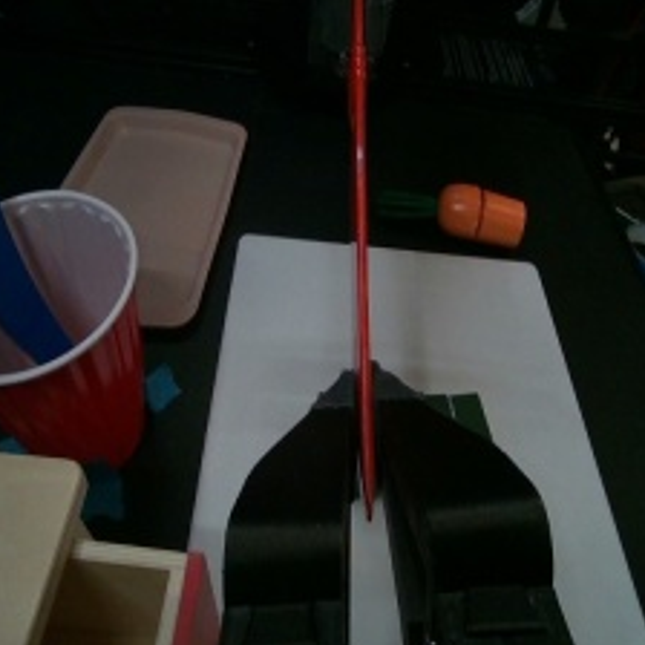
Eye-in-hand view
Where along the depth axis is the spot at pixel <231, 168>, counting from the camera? That's 0.386 m.
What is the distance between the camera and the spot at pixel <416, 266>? About 0.351 m from the camera.
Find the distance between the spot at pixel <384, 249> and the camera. Depth: 0.358 m.
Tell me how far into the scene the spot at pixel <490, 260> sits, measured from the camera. Estimated at 0.359 m.
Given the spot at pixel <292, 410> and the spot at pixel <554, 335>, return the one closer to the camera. The spot at pixel <292, 410> is closer to the camera.
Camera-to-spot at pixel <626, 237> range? It's about 0.387 m away.
